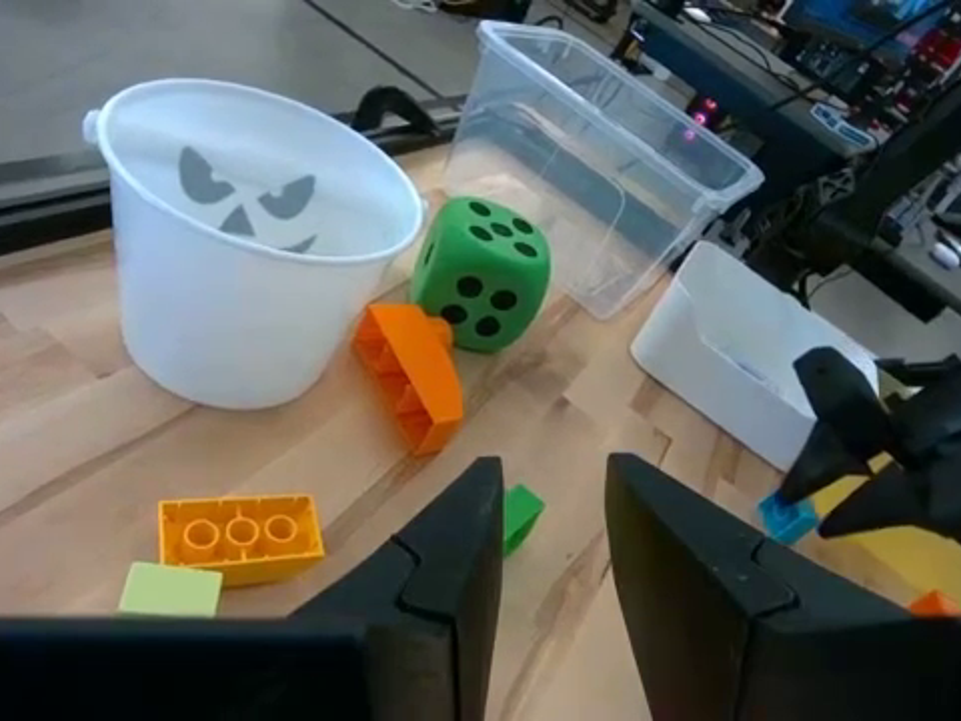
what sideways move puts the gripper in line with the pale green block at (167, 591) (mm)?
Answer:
left: 132
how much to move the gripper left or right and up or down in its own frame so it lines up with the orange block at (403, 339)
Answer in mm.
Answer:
left: 69 / down: 63
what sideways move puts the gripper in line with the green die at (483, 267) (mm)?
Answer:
left: 22
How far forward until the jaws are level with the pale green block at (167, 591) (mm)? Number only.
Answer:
96
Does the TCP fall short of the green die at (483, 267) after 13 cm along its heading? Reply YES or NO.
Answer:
YES
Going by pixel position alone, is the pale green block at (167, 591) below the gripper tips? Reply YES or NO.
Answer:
YES
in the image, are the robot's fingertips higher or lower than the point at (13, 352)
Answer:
lower
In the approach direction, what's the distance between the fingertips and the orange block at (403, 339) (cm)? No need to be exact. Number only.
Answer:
28
